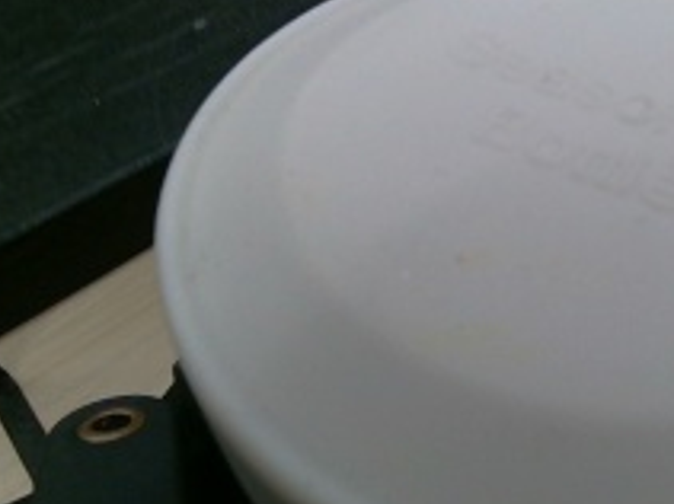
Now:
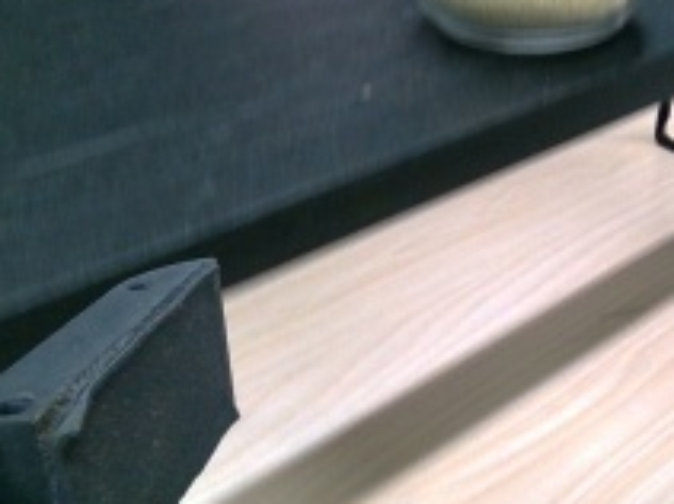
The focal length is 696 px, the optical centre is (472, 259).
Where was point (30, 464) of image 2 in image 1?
on the gripper
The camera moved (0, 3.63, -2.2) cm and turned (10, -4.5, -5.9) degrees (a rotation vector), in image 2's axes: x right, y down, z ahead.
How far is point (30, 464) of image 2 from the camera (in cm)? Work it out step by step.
Same point in image 1: it moves with the camera, so can't triangulate
Depth by eye ~ 6.0 cm
